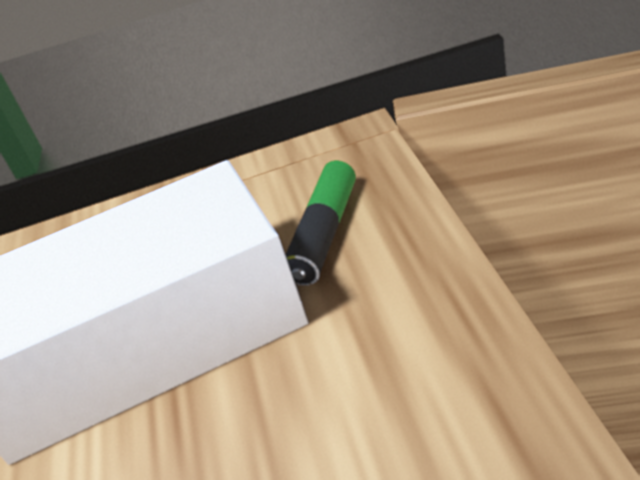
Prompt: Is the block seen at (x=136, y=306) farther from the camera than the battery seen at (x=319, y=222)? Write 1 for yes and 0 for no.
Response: 0

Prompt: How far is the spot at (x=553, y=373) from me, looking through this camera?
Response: approximately 6.3 in

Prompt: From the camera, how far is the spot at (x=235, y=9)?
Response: approximately 170.1 in

